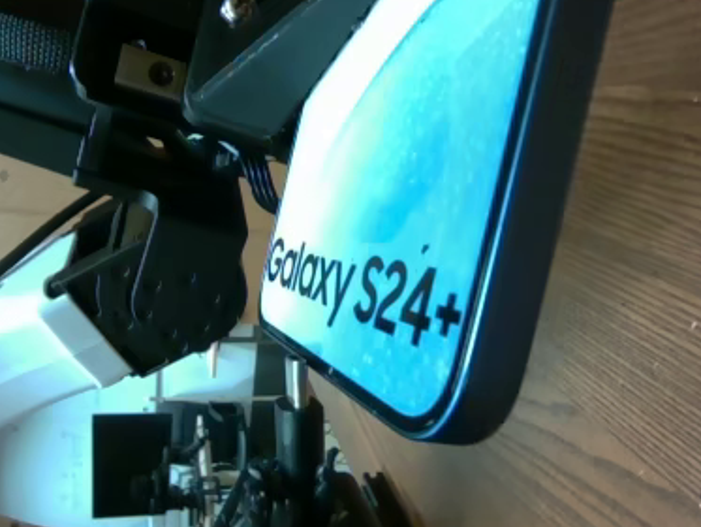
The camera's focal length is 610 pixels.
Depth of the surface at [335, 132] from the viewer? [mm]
104 mm

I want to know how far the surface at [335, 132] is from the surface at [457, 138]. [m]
0.039 m

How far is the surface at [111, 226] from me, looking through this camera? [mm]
260 mm

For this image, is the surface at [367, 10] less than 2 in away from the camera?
Nope

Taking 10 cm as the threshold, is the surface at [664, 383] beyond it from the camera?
Yep

